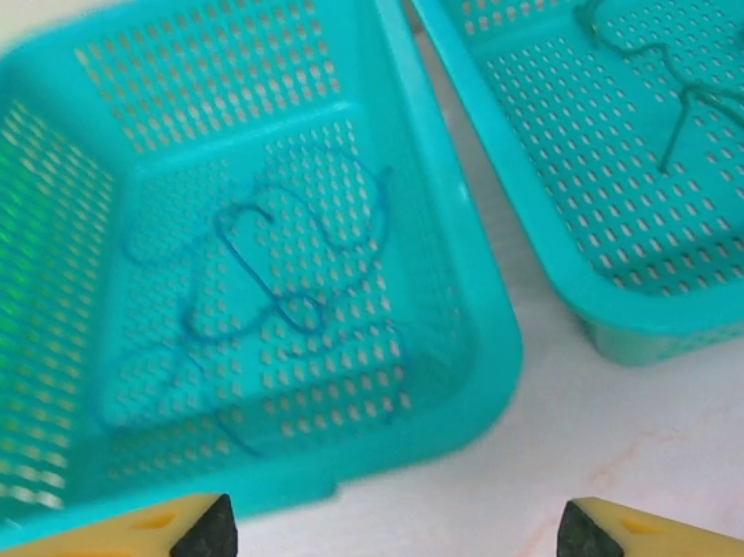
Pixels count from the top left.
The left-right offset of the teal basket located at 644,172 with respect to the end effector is 0.143 meters right.
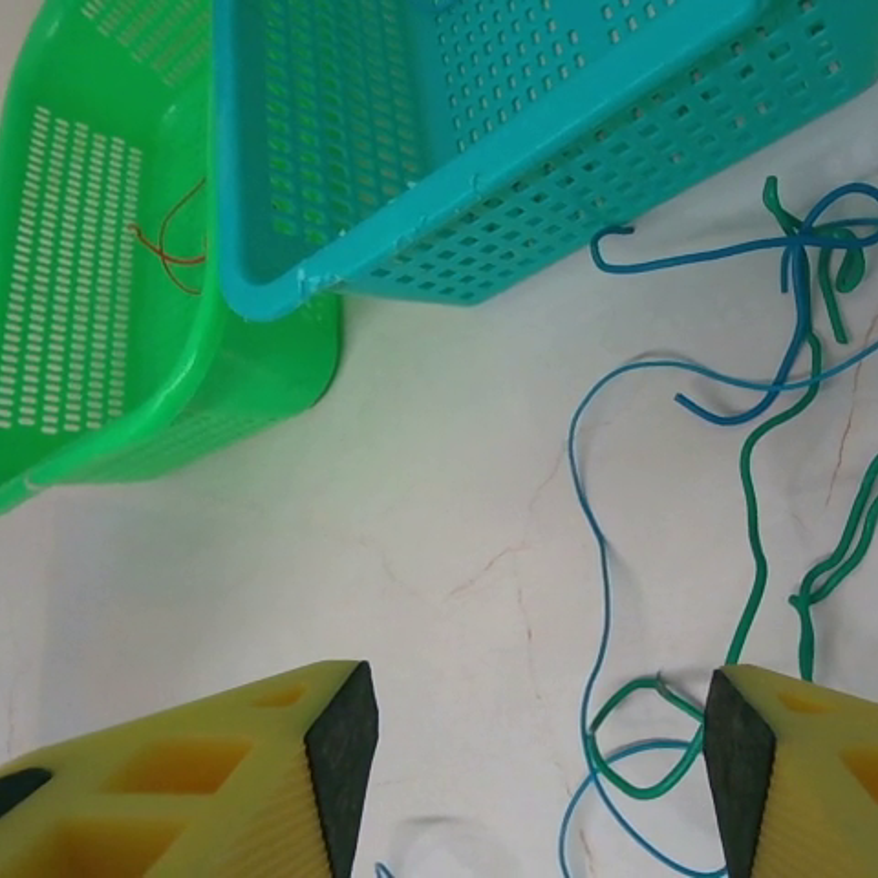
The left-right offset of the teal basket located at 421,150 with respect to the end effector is 0.059 meters left.
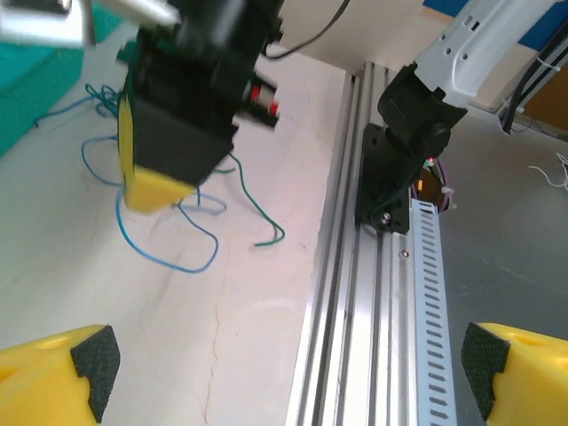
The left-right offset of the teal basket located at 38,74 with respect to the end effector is 0.250 meters left.
